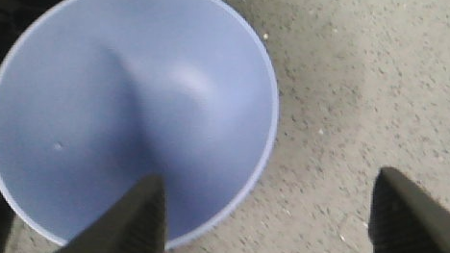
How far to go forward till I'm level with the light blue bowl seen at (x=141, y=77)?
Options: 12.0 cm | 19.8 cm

19.8 cm

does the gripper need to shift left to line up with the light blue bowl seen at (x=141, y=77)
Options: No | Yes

Yes

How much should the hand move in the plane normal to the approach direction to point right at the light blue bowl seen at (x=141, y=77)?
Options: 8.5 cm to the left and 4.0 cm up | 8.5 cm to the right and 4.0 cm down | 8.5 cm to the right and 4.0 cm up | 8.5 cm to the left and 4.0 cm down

8.5 cm to the left and 4.0 cm down

